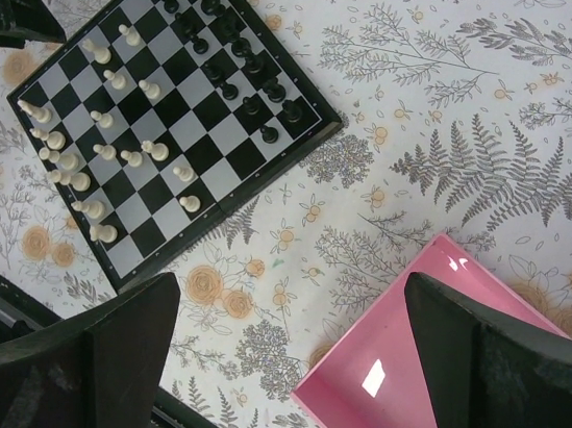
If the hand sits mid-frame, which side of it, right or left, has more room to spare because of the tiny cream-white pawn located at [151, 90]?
Right.
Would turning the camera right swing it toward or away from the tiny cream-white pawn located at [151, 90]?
Away from.
